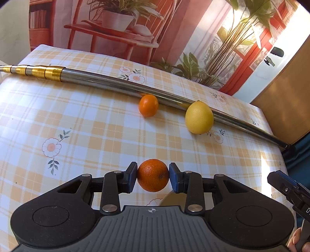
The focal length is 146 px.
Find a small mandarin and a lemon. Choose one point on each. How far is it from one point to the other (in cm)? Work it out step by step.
Small mandarin: pixel (148, 105), depth ~ 24.2 cm
Lemon: pixel (199, 117), depth ~ 24.7 cm
Difference in the image plane ~ 9.2 cm
Depth difference = 24.7 - 24.2 = 0.5 cm
Distance = sqrt(difference in the image plane**2 + depth difference**2) = sqrt(9.2**2 + 0.5**2) = 9.2 cm
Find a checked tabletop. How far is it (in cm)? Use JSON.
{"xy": [97, 132], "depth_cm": 21.2}
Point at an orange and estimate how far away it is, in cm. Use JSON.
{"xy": [153, 175], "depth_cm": 12.9}
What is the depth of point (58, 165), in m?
0.164
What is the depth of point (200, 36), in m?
0.509
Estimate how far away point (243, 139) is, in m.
0.340
